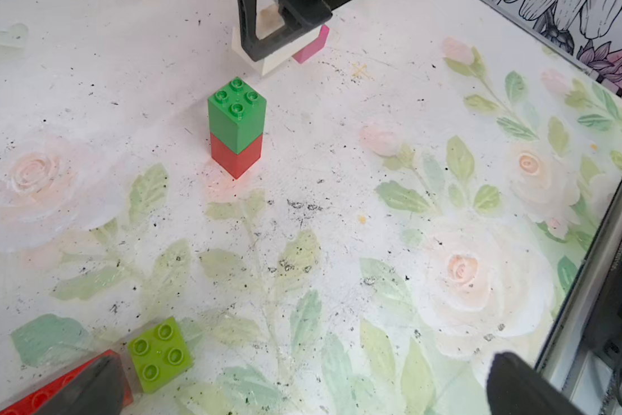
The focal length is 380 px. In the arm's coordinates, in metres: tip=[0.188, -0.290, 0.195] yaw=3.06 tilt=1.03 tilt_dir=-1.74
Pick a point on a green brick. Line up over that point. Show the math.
Green brick: at (237, 105)
Going straight down, the gripper lands at: (267, 401)
Offset right in the image ≈ -0.036 m
Offset up in the image ≈ 0.174 m
Image right, in the arm's axes = (cos(yaw), sin(yaw)) = (cos(3.06), sin(3.06)) = (-0.997, 0.082)
Image up, in the arm's axes = (-sin(yaw), cos(yaw)) = (-0.082, -0.997)
Move = offset right · image right + offset up · image up = -0.036 · (-0.997, 0.082) + 0.174 · (-0.082, -0.997) = (0.022, -0.176) m
Goal = tip + move = (0.188, -0.290) + (0.022, -0.176) = (0.210, -0.466) m
Distance to move = √(0.022² + (-0.176)²) = 0.177 m
Lined up before moving (within 0.02 m)? 0.177 ≥ 0.02, so no
